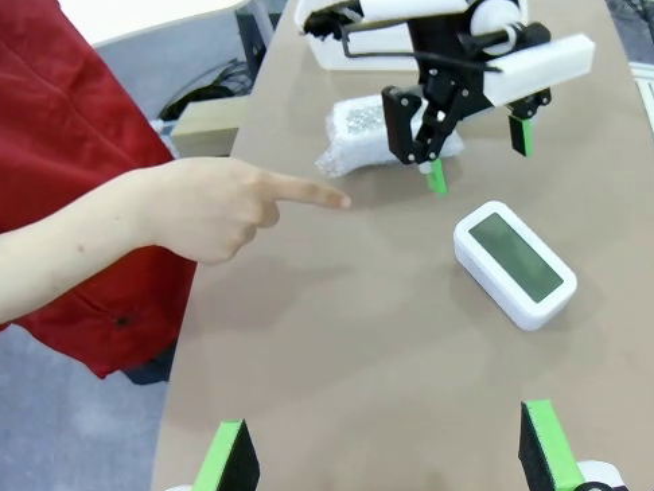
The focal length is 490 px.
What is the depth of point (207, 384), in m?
0.519
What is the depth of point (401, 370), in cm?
50.4
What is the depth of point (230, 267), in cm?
57.9
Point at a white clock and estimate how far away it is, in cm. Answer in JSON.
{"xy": [518, 271], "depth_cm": 48.5}
